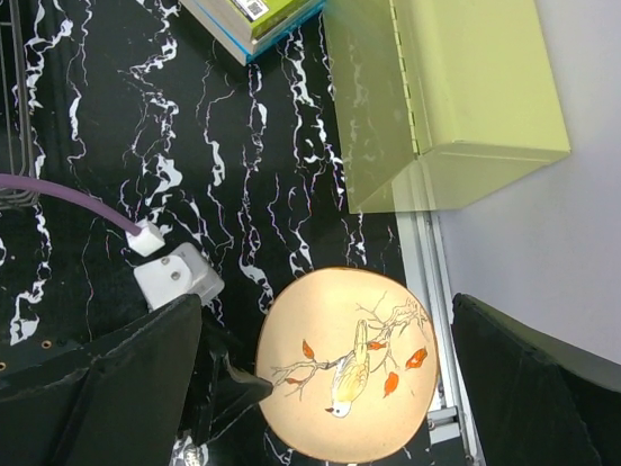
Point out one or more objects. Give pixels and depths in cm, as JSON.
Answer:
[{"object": "plate", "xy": [325, 312], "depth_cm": 47.4}]

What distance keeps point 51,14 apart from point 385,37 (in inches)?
14.30

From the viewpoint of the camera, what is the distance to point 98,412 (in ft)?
0.275

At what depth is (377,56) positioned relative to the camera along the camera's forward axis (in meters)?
0.422

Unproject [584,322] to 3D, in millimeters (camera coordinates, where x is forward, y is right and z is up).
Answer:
(385, 250, -81)

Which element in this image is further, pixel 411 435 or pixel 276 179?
pixel 276 179

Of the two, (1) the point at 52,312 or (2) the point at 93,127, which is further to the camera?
(2) the point at 93,127

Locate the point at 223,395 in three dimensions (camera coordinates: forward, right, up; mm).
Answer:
(357, -71, -132)

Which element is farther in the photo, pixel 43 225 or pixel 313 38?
pixel 313 38

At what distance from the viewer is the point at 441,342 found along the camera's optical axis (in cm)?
53.1

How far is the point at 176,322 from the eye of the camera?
126mm

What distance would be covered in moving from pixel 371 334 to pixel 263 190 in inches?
7.91

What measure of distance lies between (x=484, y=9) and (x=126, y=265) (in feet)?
1.352

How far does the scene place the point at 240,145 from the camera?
1.665 feet

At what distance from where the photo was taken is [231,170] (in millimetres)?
498

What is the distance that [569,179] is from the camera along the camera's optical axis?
394mm

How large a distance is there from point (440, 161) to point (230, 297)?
252 millimetres

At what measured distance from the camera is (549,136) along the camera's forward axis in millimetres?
377
